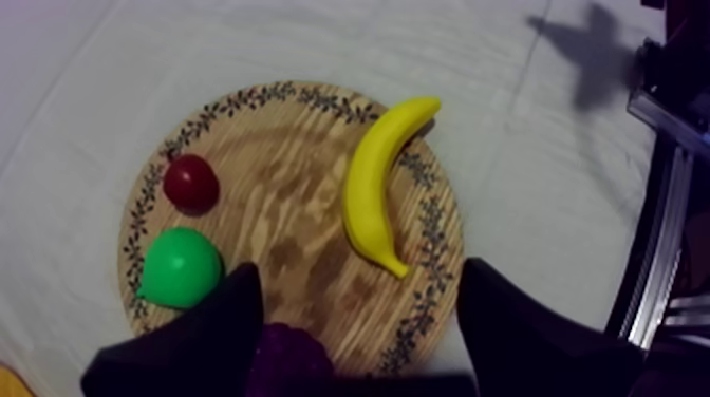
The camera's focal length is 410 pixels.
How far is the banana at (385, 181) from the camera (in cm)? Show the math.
Actual size ≈ 13.7 cm
Edges: (370, 261), (400, 103)
Size in the image = √((400 - 370)² + (261 - 103)²) = 161 px
Depth = focal length · actual size / size in the image = 410 · 13.7 / 161 = 34.9 cm
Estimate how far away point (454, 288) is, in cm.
31.7
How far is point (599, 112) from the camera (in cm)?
36.4
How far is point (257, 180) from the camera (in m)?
0.379
